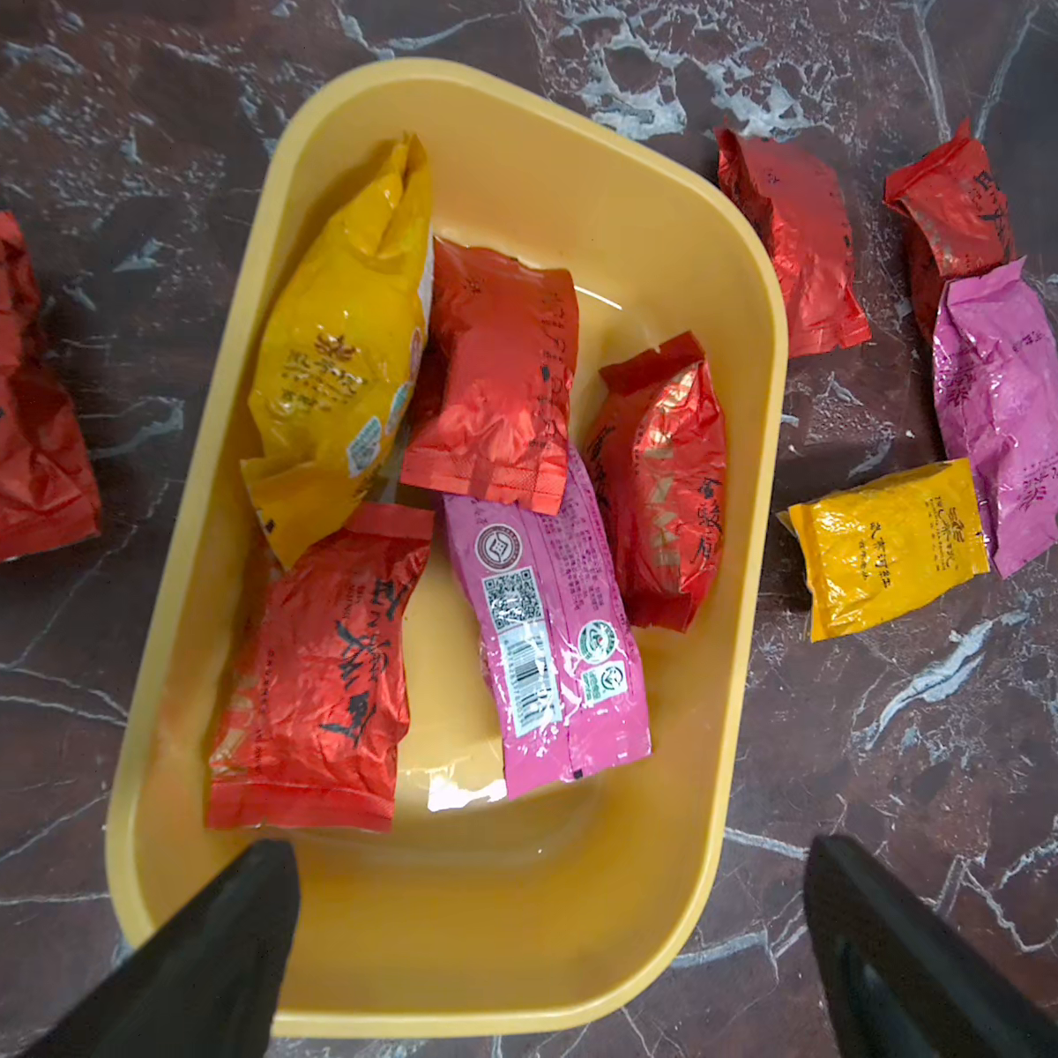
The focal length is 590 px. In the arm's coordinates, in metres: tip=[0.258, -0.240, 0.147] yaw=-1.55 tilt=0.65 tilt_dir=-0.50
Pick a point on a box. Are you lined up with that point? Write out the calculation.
Box: at (483, 953)
Where the gripper would land, going straight down: (423, 703)
Offset right in the image ≈ 0.013 m
Offset up in the image ≈ -0.063 m
Image right, in the arm's axes = (cos(yaw), sin(yaw)) = (cos(-1.55), sin(-1.55)) = (0.021, -1.000)
Image up, in the arm's axes = (-sin(yaw), cos(yaw)) = (1.000, 0.021)
Move = offset right · image right + offset up · image up = 0.013 · (0.021, -1.000) + (-0.063) · (1.000, 0.021) = (-0.063, -0.014) m
Goal = tip + move = (0.258, -0.240) + (-0.063, -0.014) = (0.195, -0.254) m
Length of the move = √((-0.063)² + (-0.014)²) = 0.065 m
Lined up (within 0.02 m)? 0.065 ≥ 0.02, so no
